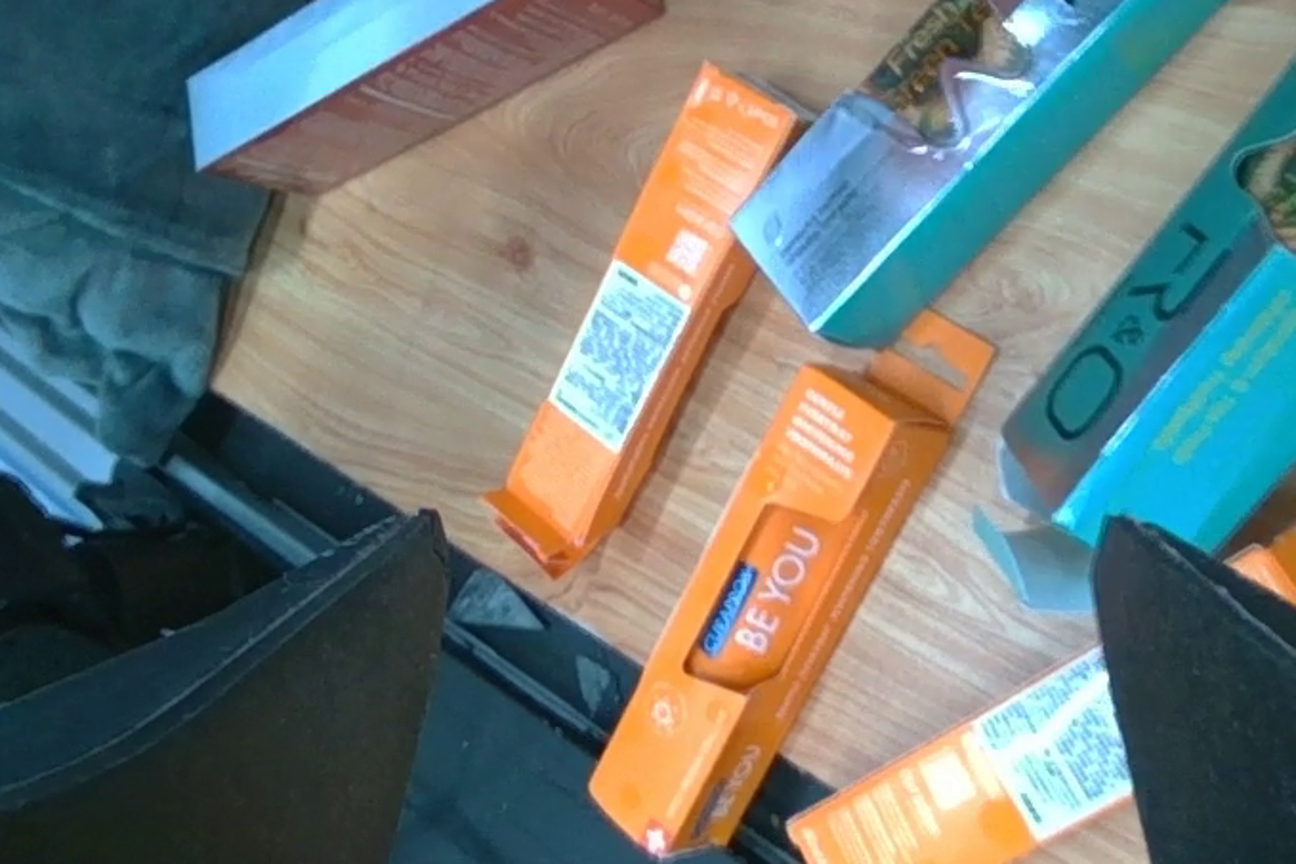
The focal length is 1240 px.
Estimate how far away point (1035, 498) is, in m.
0.315
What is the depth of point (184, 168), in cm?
49.5
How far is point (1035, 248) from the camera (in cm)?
36.2
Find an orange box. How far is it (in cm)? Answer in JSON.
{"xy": [856, 439], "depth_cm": 35.3}
